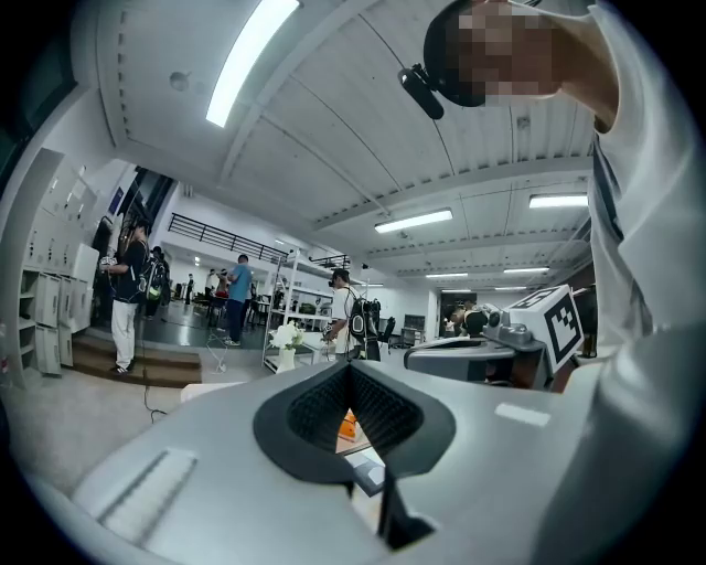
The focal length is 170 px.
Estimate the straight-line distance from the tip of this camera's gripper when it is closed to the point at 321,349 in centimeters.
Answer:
179.4

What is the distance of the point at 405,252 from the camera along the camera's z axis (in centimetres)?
408.2

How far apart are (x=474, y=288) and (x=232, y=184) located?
20.836 ft

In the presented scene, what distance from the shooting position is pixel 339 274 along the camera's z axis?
1837mm

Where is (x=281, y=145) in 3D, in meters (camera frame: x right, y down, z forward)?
(-0.804, -1.589, 1.556)

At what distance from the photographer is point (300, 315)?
259.3cm

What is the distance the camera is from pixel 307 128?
53.23 inches

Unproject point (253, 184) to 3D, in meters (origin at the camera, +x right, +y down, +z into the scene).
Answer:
(-1.564, -1.538, 2.244)

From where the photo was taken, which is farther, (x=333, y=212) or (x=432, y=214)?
(x=333, y=212)

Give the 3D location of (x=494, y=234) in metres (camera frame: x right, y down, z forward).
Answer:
(2.976, -0.944, 2.739)

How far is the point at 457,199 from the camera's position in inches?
82.52

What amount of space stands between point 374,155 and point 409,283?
392.2cm

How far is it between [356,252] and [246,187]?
2.97 metres

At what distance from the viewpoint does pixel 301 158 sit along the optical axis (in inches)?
69.73

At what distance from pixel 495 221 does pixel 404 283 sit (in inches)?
119.85

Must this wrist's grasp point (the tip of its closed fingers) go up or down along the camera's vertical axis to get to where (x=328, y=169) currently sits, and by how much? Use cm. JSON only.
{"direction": "up", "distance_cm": 151.2}

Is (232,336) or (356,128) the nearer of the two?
(356,128)

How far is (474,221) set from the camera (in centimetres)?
250.8

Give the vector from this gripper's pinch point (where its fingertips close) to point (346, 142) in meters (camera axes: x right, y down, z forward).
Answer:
(-0.046, -1.565, 1.416)

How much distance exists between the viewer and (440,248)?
11.745ft

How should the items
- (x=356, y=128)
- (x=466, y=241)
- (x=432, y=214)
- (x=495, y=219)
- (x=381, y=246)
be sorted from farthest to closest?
(x=381, y=246) > (x=466, y=241) > (x=495, y=219) > (x=432, y=214) > (x=356, y=128)

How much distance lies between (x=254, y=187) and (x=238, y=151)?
0.91 meters

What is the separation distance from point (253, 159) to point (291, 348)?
2.40 metres

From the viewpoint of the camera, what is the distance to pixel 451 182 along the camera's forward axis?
1721 millimetres

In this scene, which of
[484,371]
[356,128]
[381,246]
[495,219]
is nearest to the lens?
[484,371]

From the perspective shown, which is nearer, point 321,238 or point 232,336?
point 232,336

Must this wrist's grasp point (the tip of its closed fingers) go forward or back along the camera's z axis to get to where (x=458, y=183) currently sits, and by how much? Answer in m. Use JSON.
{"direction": "forward", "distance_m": 1.562}
